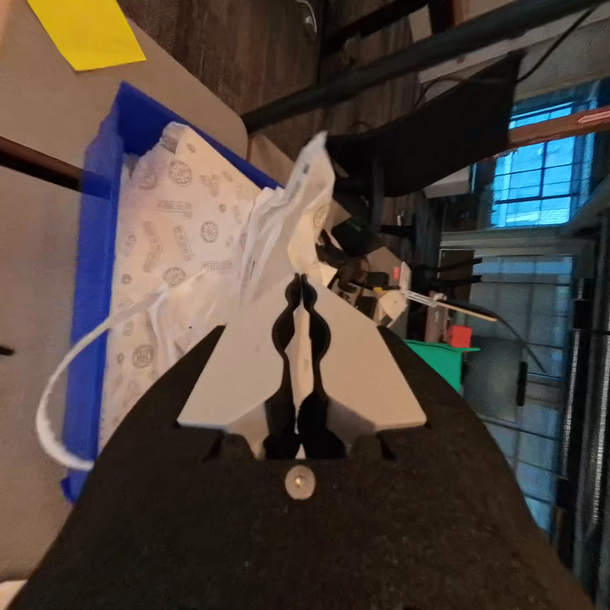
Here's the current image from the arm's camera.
<question>At what distance from the camera does the point at (563, 410) appear?</question>
<answer>~4.904 m</answer>
<question>In this image, which is closer: the point at (7, 142) or the point at (457, 428)?</question>
<answer>the point at (457, 428)</answer>
<question>Estimate how far the point at (135, 120) lies from the point at (7, 142) in the physical scene.</question>
<answer>~0.095 m</answer>
